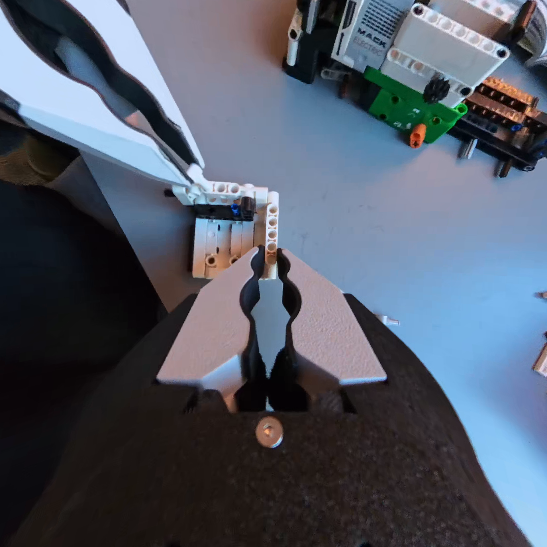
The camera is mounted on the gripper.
Measured from the camera, the spot at pixel [464, 378] sits behind the spot at pixel [407, 72] by 3 centimeters.
Relative to the camera, the spot at pixel [355, 82] is deeper than the spot at pixel [392, 32] by 5 centimeters.
Measured in 3D, the distance from the spot at pixel [510, 217] to the spot at pixel [30, 88] is 29 centimeters.
By my estimate, the black bar at [222, 211] is 15 centimeters from the camera.
